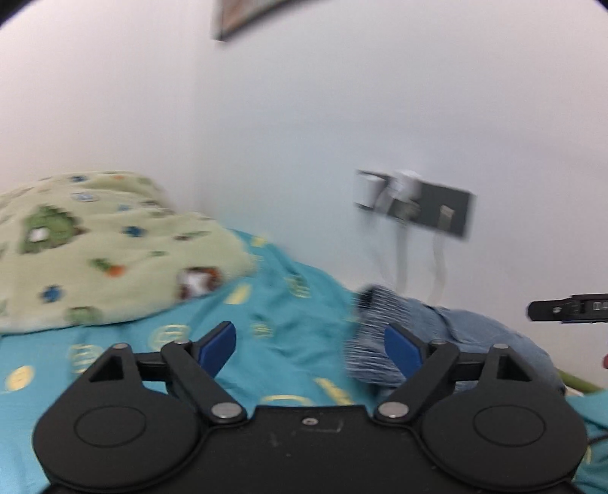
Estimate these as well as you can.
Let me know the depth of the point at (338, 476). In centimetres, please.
4.1 centimetres
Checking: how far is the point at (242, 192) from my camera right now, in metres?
0.906 metres
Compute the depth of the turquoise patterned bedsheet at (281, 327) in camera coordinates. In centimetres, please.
42.0 centimetres
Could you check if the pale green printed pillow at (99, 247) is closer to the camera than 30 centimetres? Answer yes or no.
no
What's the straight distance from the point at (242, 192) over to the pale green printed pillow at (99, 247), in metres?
0.513 metres
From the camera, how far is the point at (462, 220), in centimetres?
43.7 centimetres
